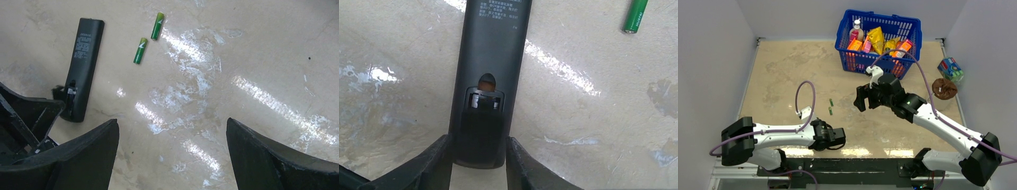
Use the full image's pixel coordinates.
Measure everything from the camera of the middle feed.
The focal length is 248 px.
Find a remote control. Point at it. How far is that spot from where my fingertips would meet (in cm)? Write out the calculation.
Where the fingertips would meet: at (478, 144), depth ≈ 14.8 cm
Remote control: at (497, 26), depth ≈ 17.3 cm
Ahead = object depth − fingertip depth = 17.3 − 14.8 = 2.5 cm
Right of the fingertips ≈ 1.2 cm
Down from the fingertips ≈ -7.9 cm
Straight-line distance = √(ahead² + right² + down²) = √(2.5² + 1.2² + (-7.9)²) = 8.4 cm
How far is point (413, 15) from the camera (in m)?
0.18
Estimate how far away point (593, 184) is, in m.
0.21
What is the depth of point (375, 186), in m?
0.08
